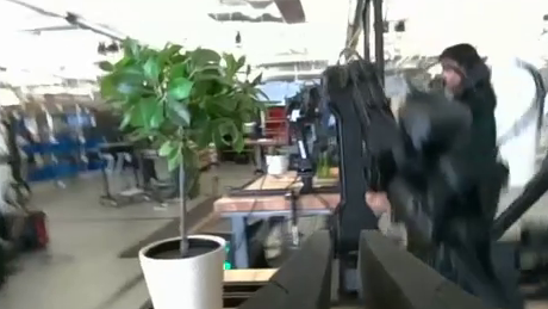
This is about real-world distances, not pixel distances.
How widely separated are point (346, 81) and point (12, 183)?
502.0 centimetres

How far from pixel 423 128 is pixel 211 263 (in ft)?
1.319

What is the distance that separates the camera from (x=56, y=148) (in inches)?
210.67

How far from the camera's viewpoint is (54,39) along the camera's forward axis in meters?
4.822

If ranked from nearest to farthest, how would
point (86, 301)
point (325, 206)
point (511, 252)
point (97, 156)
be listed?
point (511, 252)
point (325, 206)
point (86, 301)
point (97, 156)

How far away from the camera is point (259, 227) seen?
2496 mm

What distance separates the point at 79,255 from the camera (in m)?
4.269

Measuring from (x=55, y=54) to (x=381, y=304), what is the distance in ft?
18.466

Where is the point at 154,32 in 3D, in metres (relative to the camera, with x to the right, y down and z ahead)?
(-1.402, -1.434, 4.856)

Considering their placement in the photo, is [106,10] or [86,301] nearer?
[86,301]

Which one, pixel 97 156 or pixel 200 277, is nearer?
pixel 200 277

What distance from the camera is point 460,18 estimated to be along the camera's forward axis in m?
3.968

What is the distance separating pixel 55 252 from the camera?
443.7cm

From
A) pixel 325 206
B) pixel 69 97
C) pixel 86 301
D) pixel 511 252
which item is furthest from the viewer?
pixel 69 97

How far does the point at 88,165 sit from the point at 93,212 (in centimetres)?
69.5

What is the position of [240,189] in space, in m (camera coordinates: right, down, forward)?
(-0.179, 0.191, 2.132)

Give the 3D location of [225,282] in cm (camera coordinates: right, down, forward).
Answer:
(-9.8, 26.3, 79.1)

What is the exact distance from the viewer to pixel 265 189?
6.677 feet

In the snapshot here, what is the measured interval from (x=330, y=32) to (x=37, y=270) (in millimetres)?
3975

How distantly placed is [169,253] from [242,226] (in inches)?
57.72

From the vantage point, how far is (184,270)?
583 mm

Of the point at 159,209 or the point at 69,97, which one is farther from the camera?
the point at 159,209

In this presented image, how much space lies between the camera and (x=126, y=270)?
369.6cm
